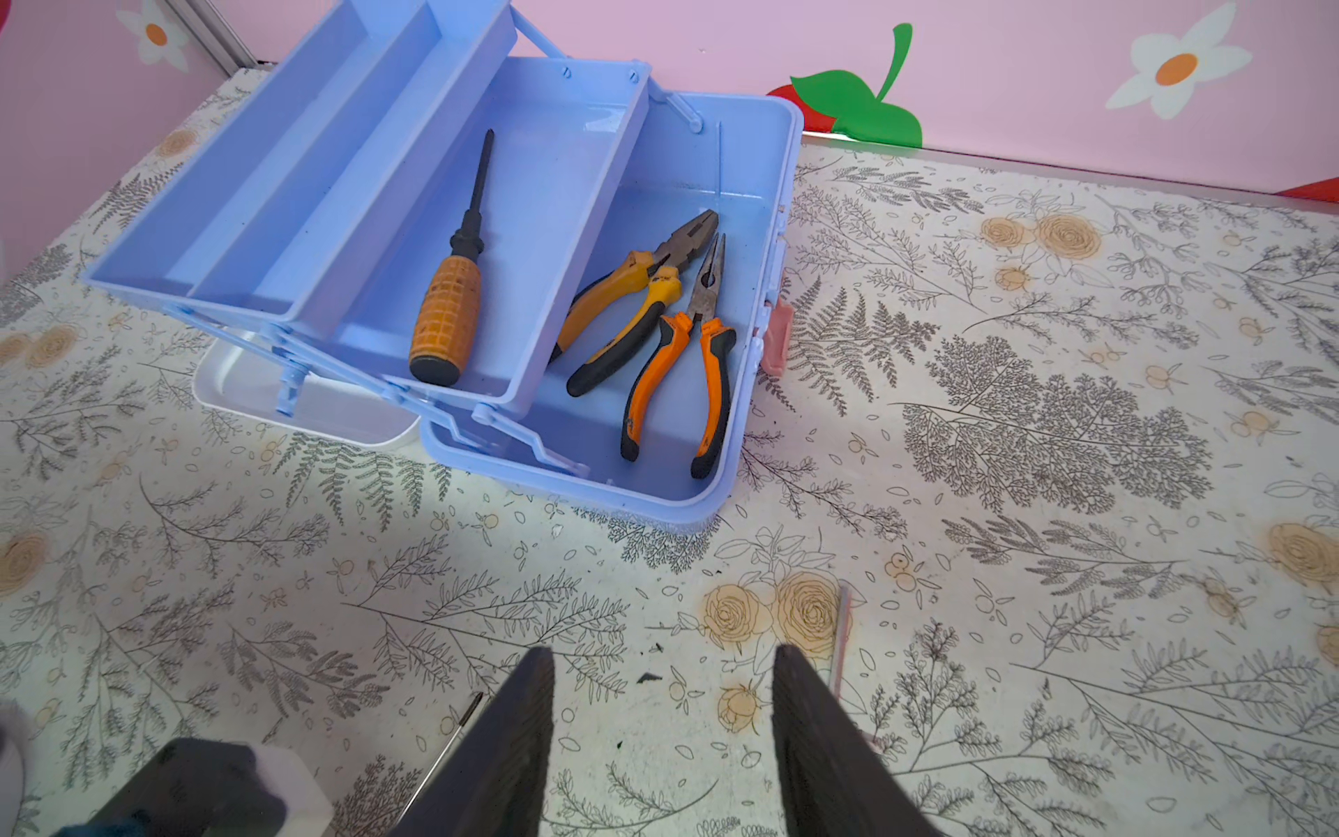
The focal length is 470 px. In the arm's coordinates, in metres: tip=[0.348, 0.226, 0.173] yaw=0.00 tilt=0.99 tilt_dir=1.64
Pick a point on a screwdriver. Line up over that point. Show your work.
Screwdriver: at (448, 315)
Where the gripper would land: (689, 685)
Offset right in the image ~ -0.103 m
Offset up in the image ~ 0.140 m
Image right, in the arm's axes = (cos(yaw), sin(yaw)) = (cos(0.00), sin(0.00)) = (1.000, 0.000)
Image up, in the arm's axes = (-sin(yaw), cos(yaw)) = (0.000, 1.000)
Move = offset right * image right + offset up * image up = -0.103 * (1.000, 0.000) + 0.140 * (0.000, 1.000) = (-0.103, 0.140) m
Goal = tip + move = (0.348, 0.226) + (-0.103, 0.140) = (0.245, 0.366) m
Length of the move = sqrt((-0.103)**2 + 0.140**2) = 0.174 m
Lined up to begin with (within 0.02 m)? 0.174 >= 0.02, so no
